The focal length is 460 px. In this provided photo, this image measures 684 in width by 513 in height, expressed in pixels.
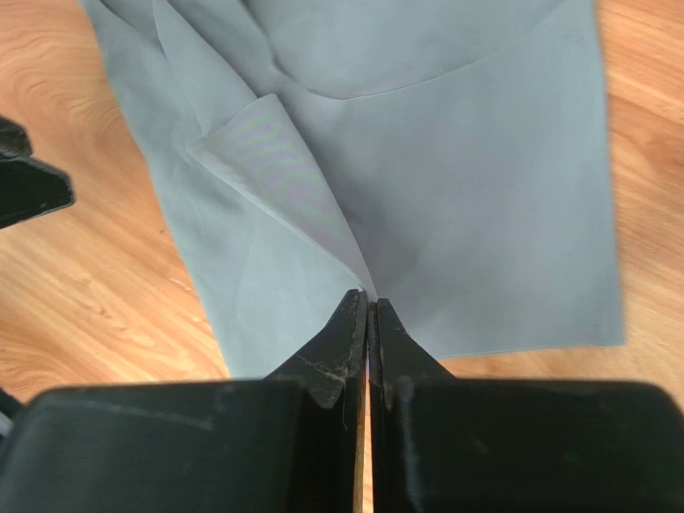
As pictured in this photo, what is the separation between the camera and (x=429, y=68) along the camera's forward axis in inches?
7.10

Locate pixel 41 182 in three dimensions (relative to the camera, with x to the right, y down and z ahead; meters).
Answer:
(-0.098, -0.024, 0.155)

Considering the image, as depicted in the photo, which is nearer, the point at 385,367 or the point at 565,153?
the point at 385,367

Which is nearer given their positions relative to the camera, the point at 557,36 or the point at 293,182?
the point at 557,36

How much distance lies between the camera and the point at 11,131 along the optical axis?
0.609 ft

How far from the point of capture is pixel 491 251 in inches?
7.05

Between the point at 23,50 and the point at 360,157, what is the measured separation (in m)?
0.197

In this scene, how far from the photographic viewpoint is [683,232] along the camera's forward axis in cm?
15.5

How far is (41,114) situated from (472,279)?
0.237 meters

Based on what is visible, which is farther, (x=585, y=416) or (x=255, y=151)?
(x=255, y=151)

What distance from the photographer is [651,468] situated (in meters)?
0.029

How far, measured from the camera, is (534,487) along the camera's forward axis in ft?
0.096

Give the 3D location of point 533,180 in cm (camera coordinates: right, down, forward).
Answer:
(7.3, -2.9, 17.1)

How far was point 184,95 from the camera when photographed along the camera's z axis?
216 millimetres

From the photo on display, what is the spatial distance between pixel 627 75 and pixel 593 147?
2.7 cm

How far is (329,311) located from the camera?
0.203 m

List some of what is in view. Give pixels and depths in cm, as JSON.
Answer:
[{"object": "grey underwear", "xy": [457, 213], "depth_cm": 18.2}]

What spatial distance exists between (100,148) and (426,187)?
0.169m
